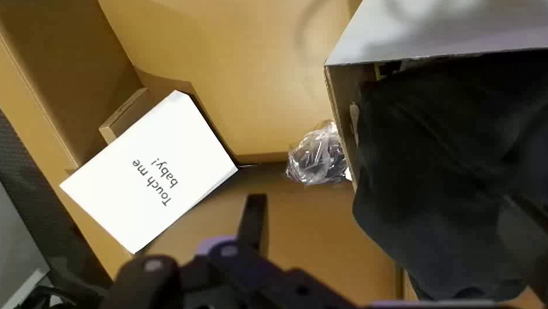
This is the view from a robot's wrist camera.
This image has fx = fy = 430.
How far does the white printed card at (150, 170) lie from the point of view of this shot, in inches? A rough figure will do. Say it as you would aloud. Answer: thirty-six inches
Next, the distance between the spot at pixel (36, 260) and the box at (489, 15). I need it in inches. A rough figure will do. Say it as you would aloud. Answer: ninety-seven inches
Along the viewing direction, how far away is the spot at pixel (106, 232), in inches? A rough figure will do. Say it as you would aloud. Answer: thirty-seven inches
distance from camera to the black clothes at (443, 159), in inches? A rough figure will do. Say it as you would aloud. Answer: twenty-one inches
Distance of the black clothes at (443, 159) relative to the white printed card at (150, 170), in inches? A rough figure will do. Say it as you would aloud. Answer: twenty-five inches
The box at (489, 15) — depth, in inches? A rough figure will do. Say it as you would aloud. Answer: twenty-one inches
